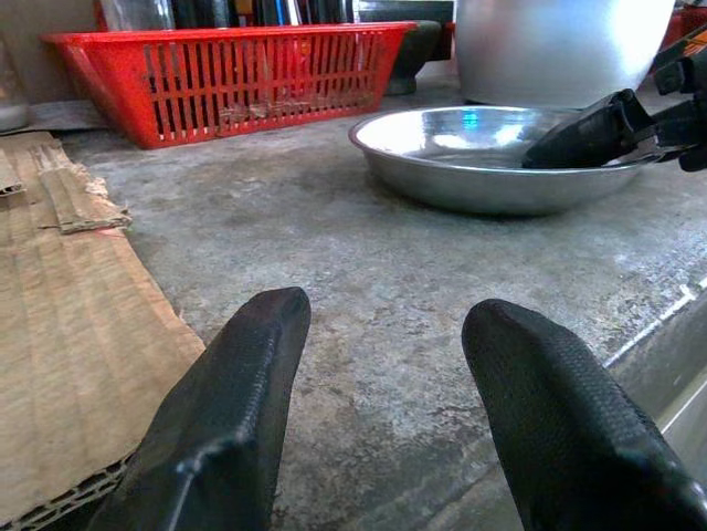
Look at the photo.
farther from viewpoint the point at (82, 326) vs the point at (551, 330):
The point at (82, 326)
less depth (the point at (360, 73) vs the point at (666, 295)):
The point at (666, 295)
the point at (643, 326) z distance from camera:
5.7 inches
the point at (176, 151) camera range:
14.1 inches
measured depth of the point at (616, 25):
15.6 inches
